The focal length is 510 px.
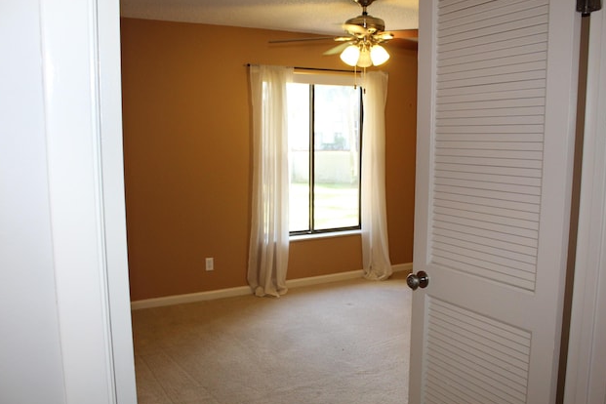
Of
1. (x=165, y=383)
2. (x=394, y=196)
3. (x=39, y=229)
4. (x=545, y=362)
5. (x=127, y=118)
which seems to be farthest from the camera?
(x=394, y=196)

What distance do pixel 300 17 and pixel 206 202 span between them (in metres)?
1.84

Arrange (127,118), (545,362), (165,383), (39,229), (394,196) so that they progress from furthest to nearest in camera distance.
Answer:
(394,196), (127,118), (165,383), (545,362), (39,229)

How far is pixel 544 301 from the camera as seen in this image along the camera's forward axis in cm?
161

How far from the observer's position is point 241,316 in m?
4.36

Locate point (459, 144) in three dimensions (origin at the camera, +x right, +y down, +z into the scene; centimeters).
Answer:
(58, -21, 188)

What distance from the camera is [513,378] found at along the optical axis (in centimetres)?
172

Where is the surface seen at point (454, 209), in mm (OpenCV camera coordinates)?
(572, 28, 1922)

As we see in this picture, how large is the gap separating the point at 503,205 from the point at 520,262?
0.65ft

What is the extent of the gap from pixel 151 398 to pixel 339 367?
1.21 m

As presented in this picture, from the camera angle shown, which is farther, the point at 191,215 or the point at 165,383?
the point at 191,215

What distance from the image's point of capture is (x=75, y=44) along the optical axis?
747 mm

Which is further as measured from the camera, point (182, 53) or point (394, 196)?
point (394, 196)

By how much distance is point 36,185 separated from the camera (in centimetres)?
76

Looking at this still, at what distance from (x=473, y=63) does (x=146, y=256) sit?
138 inches

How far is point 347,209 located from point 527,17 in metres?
4.07

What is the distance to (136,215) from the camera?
4.45 metres

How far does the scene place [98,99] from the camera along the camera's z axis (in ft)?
2.54

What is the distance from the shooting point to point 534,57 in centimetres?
160

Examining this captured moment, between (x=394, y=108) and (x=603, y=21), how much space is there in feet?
13.9

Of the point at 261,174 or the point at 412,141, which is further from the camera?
the point at 412,141

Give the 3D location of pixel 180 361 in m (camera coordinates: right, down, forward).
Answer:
(-0.85, 1.10, 3.49)

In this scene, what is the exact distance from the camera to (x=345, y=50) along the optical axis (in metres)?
3.58
